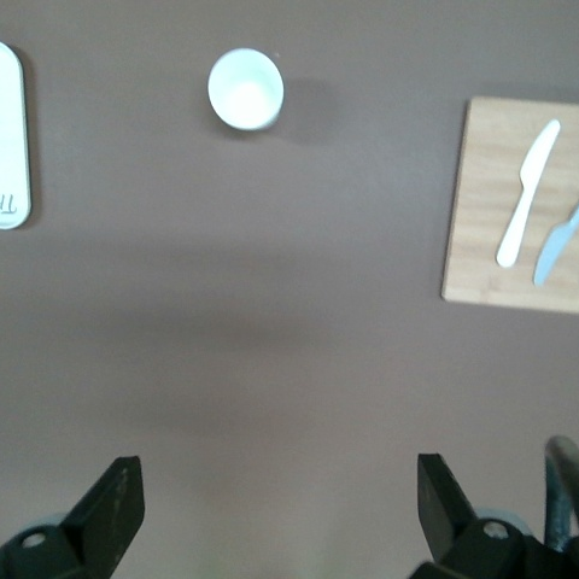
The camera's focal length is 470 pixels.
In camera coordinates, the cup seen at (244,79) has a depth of 49.8 centimeters.
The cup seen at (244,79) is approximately 7.8 centimeters in width.
